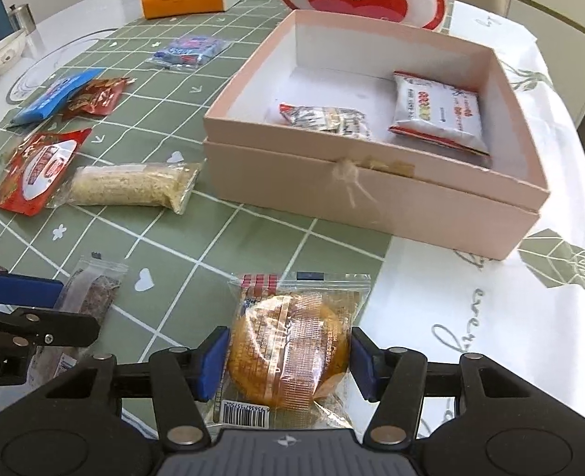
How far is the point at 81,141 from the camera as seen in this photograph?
0.861ft

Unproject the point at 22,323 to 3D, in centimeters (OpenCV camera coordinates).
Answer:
(-12.2, 3.7, 11.7)

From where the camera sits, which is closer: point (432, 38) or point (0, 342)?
point (0, 342)

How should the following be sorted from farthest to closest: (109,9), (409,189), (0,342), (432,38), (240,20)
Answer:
(109,9) > (240,20) > (432,38) > (409,189) > (0,342)

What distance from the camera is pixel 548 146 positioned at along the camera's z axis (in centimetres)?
26.1

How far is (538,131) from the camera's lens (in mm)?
274

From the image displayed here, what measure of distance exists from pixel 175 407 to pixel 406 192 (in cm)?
15.8

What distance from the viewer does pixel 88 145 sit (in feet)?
0.932

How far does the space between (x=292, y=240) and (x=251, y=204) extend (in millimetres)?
40

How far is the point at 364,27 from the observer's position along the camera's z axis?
289mm

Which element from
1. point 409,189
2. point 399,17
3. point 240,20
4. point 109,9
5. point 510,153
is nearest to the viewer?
point 409,189

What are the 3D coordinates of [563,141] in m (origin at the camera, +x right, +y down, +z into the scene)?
(0.276, -0.102, 0.261)

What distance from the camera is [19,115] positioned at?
1.004 feet

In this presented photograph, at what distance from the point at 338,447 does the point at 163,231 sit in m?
0.199

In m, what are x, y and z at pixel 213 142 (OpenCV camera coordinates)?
(-0.046, -0.056, 0.193)

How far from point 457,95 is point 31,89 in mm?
600

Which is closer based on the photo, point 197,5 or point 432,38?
point 432,38

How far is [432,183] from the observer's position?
17.1 cm

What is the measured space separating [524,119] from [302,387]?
0.709ft

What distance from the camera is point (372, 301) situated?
0.190m

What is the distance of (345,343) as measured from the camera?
12.1cm

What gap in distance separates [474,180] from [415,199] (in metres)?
0.035

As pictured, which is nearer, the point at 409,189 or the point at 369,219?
the point at 409,189
